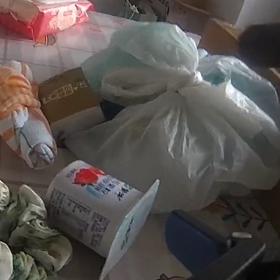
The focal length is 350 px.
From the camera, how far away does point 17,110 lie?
29.2 cm

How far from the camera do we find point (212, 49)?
0.480 metres

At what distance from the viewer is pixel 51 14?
0.510 metres

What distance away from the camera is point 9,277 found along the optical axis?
0.189 metres

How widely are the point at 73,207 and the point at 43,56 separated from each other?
31.1cm

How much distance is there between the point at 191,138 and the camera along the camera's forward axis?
0.300m

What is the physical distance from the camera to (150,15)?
1.933 metres

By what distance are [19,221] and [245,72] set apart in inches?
10.68

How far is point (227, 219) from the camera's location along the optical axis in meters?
0.344

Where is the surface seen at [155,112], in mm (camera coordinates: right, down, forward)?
(14, -24, 309)

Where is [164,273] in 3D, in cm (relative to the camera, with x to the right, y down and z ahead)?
(2.3, 10.4, 26.4)

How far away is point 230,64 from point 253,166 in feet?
0.358

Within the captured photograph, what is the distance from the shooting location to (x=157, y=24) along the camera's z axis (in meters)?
0.383

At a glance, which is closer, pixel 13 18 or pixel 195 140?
pixel 195 140

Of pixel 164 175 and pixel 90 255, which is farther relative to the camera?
pixel 164 175

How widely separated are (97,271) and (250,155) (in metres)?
0.168

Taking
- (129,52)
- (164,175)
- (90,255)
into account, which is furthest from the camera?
(129,52)

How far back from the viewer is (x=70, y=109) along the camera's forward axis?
0.329m

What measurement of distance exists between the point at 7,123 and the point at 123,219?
0.452ft

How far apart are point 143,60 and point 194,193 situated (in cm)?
13.9

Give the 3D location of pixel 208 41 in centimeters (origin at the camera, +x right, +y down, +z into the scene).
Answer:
(10.3, -14.0, 48.8)

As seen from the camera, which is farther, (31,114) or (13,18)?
(13,18)

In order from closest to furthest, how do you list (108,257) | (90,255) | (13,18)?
(108,257)
(90,255)
(13,18)
